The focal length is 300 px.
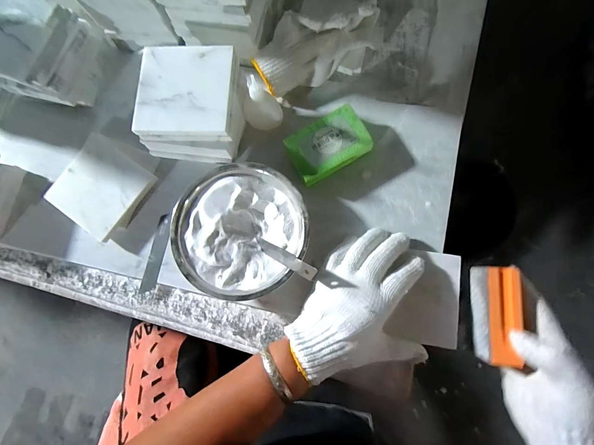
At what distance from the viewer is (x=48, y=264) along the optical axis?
37.9cm

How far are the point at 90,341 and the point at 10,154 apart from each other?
0.958 meters

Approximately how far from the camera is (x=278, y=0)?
0.398m

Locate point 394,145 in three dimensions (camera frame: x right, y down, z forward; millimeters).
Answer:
(121, -95, 371)

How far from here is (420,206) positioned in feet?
1.179

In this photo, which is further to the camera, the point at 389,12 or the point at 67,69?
the point at 389,12

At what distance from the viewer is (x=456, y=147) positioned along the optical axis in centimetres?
36.9

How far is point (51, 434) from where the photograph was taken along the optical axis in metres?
0.988

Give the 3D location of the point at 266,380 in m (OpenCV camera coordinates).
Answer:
(-0.029, 0.148, 0.279)

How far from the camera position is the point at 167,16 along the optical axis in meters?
0.339

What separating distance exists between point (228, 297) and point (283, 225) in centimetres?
9.8

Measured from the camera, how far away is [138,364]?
45.8 cm

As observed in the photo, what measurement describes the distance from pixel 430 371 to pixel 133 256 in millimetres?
1100

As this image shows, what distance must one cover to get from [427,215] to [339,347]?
7.35 inches

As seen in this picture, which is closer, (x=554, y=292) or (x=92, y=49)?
(x=92, y=49)

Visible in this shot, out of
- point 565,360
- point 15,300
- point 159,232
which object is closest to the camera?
point 565,360

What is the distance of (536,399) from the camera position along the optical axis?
28.0 cm

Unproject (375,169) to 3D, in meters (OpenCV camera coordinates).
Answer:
(0.096, -0.065, 0.368)

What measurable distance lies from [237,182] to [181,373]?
300 mm

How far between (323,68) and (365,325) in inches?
11.94

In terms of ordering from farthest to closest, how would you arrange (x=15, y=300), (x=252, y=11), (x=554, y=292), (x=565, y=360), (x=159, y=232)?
(x=554, y=292) > (x=15, y=300) > (x=159, y=232) > (x=252, y=11) > (x=565, y=360)

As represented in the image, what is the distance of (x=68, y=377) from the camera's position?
3.419 ft
